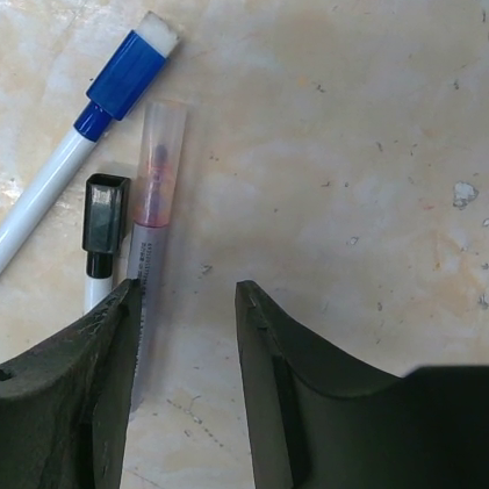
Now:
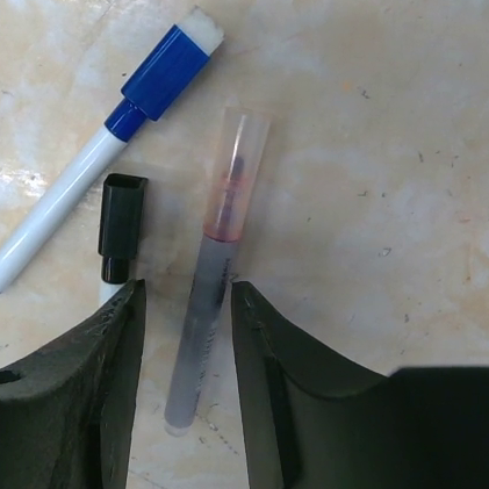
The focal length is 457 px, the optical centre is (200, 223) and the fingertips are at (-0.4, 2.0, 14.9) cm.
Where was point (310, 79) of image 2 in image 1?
[266, 76]
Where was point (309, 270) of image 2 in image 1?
[279, 260]
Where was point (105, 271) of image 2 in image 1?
[89, 267]
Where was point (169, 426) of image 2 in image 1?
[153, 419]
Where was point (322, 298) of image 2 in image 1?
[293, 288]
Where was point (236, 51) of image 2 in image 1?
[194, 53]
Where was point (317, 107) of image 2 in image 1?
[275, 102]
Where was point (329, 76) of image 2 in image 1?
[284, 72]
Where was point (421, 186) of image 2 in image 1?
[382, 175]
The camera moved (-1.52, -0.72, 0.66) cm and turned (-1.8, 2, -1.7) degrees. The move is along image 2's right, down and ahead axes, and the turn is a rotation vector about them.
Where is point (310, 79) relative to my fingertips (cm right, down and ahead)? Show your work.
In image 1: (266, 76)
Lens distortion: small
With the camera's turn undone = (266, 76) rotated by (1.8, -2, 1.7) degrees = (255, 63)
Shift in x = 255 - 310 = -55 px
Pixels from centre = 255 - 200 = 55 px
Depth = (focal length * move right - pixels from centre * move ahead) / shift = (457 * (-1.52) - 55 * 0.66) / (-55) = (-694.64 - 36.3) / (-55) = -730.94 / (-55) = 13.3 cm
Right of the camera = (x - centre x) * depth / focal length = (310 - 200) * 13.3 / 457 = 3.2 cm
Down from the camera = (y - centre y) * depth / focal length = (79 - 223) * 13.3 / 457 = -4.2 cm
From the fingertips = (right, down, depth) - fingertips = (3.2, -4.2, 13.3) - (-0.4, 2.0, 14.9) = (3.6, -6.2, -1.6) cm
Would the fingertips close on that exact spot? no
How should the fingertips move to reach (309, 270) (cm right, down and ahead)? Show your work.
In image 1: (279, 260)
Lens distortion: small
With the camera's turn undone = (279, 260) rotated by (1.8, -2, 1.7) degrees = (262, 247)
Shift in x = 262 - 309 = -47 px
Pixels from centre = 262 - 200 = 62 px
Depth = (focal length * move right - pixels from centre * move ahead) / shift = (457 * (-1.52) - 62 * 0.66) / (-47) = (-694.64 - 40.92) / (-47) = -735.56 / (-47) = 15.7 cm
Right of the camera = (x - centre x) * depth / focal length = (309 - 200) * 15.7 / 457 = 3.7 cm
Down from the camera = (y - centre y) * depth / focal length = (270 - 223) * 15.7 / 457 = 1.6 cm
From the fingertips = (right, down, depth) - fingertips = (3.7, 1.6, 15.7) - (-0.4, 2.0, 14.9) = (4.1, -0.4, 0.8) cm
Would the fingertips close on that exact spot? maybe
